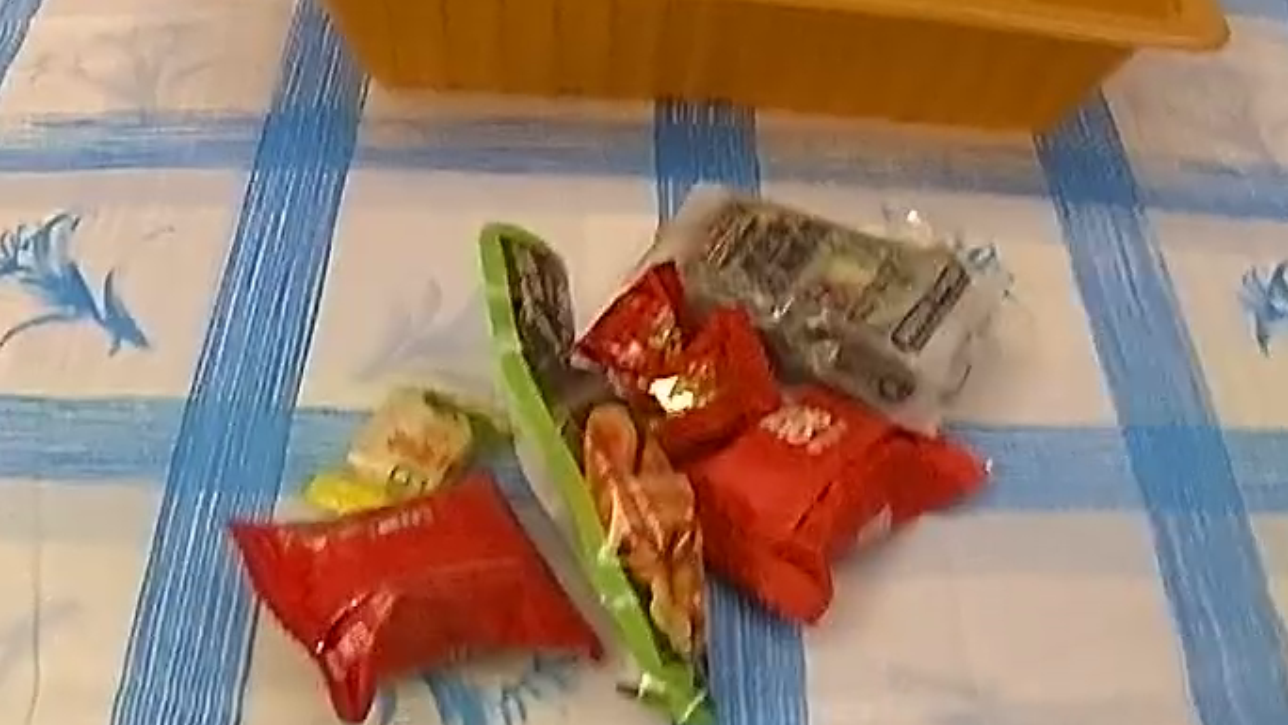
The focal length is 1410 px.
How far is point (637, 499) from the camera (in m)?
0.28
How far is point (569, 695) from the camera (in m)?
0.29
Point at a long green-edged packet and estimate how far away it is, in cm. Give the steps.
Location: (609, 486)
Endpoints: (485, 228), (705, 680)
Apparent size = √((705 - 485)² + (680 - 228)²) = 503 px
Physical size ≈ 10.9 cm
Distance from the camera = focal length × physical size / apparent size = 1410 × 10.9 / 503 = 30.6 cm
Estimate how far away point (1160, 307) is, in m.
0.37
